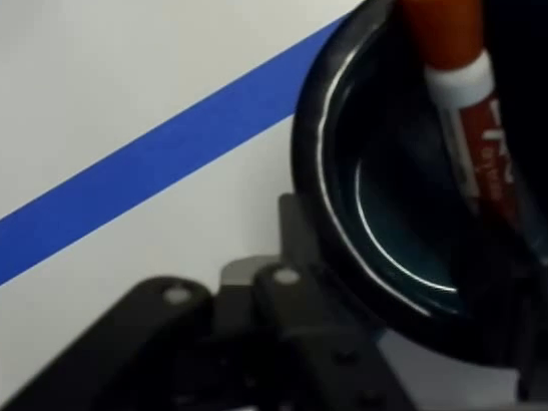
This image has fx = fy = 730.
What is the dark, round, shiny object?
A bowl or similar round container

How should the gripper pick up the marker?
Close the fingers across its narrow barrel and lift it straight up, clear of the rim.

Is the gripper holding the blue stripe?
No, the blue stripe lies flat on the white surface, away from the gripper's fingers.

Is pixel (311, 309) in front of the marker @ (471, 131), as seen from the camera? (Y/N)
Y.

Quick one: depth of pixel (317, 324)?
Somewhere near 10.8 cm.

